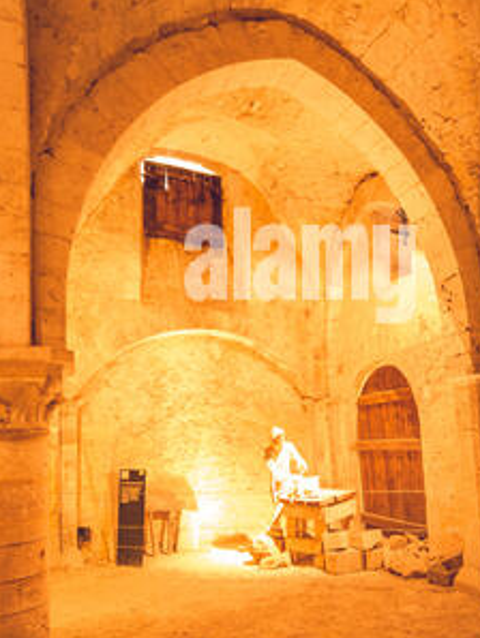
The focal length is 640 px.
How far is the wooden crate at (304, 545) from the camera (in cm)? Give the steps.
Edges: (286, 544), (322, 547)
True span ≈ 40.4 cm
Span in pixels = √((322 - 286)² + (547 - 544)²) = 36 px
Depth = focal length · true span / span in pixels = 640 · 40.4 / 36 = 718.2 cm
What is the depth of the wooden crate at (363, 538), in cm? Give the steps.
Edges: (349, 537), (382, 537)
True span ≈ 36.2 cm
Span in pixels = 382 - 349 = 33 px
Depth = focal length · true span / span in pixels = 640 · 36.2 / 33 = 702.1 cm
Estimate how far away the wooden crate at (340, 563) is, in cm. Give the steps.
Edges: (324, 563), (362, 560)
True span ≈ 39.2 cm
Span in pixels = √((362 - 324)² + (563 - 560)²) = 38 px
Depth = focal length · true span / span in pixels = 640 · 39.2 / 38 = 660.2 cm
